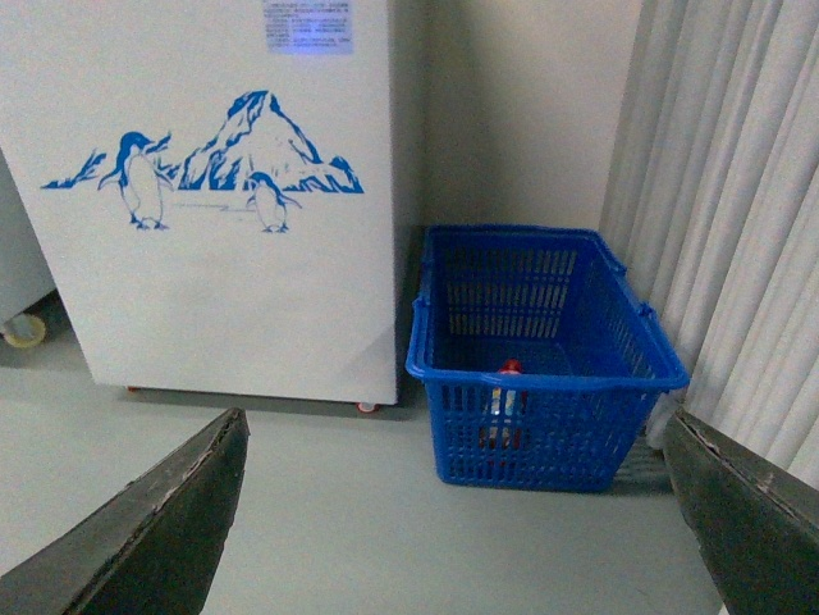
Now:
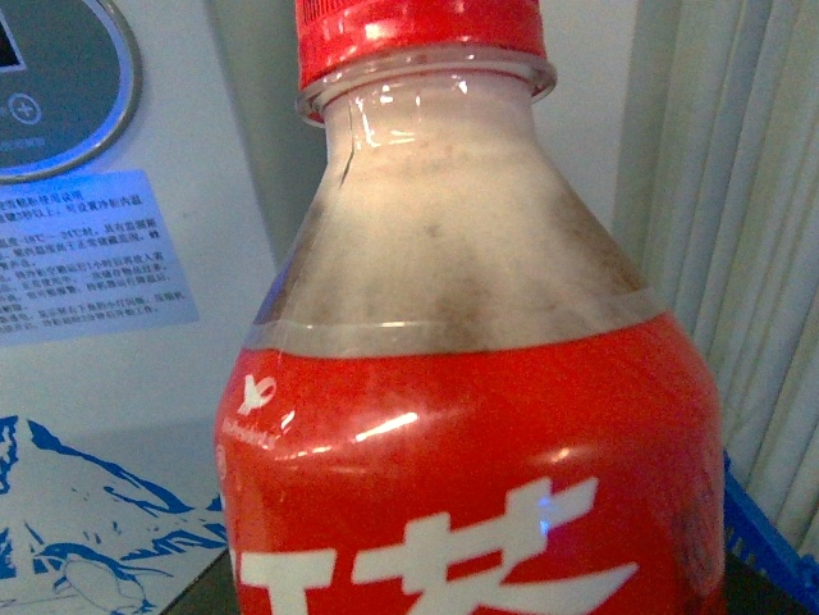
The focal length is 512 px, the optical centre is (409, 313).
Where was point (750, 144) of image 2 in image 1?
out of view
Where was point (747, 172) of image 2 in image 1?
out of view
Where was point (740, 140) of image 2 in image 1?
out of view
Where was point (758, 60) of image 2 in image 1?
out of view
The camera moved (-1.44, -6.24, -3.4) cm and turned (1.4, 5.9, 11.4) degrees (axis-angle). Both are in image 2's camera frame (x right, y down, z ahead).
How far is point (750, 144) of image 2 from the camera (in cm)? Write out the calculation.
Match in image 1: out of view, so can't triangulate
Estimated depth ≈ 45.6 cm
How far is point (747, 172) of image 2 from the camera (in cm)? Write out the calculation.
Match in image 1: out of view, so can't triangulate
Estimated depth ≈ 46.6 cm
